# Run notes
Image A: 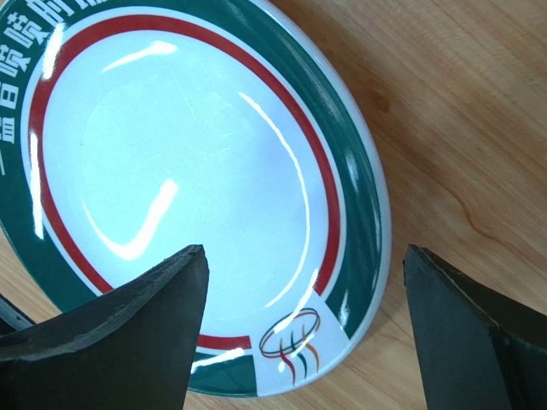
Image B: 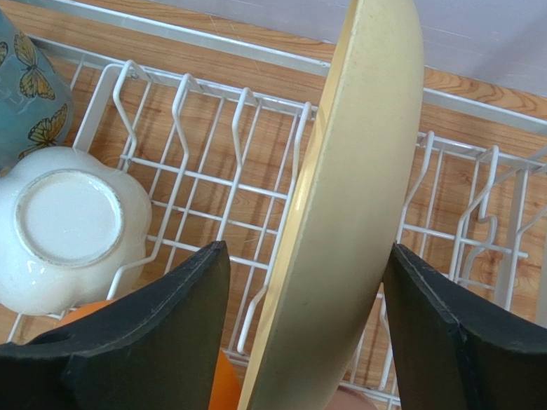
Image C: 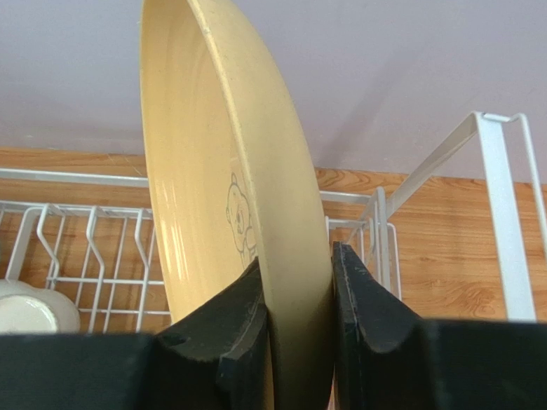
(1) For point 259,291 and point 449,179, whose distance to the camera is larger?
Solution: Point 449,179 sits farther back.
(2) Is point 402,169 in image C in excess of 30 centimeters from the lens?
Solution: Yes.
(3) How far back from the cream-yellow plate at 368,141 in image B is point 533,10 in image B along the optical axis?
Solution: Depth difference is 17.2 centimeters.
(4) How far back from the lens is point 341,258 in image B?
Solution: Looks like 11.0 centimeters.
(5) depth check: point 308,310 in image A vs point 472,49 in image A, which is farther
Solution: Point 308,310 in image A, by depth.
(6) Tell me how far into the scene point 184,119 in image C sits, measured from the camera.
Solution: Close to 23.4 centimeters.
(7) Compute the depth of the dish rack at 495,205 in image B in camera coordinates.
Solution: Maybe 33.9 centimeters.
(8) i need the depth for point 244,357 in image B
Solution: Maybe 31.7 centimeters.
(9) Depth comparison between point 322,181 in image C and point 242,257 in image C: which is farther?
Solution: It's point 322,181 in image C.
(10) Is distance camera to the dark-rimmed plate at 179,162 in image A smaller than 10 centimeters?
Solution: No.
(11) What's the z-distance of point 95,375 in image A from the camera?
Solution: 7.6 centimeters.
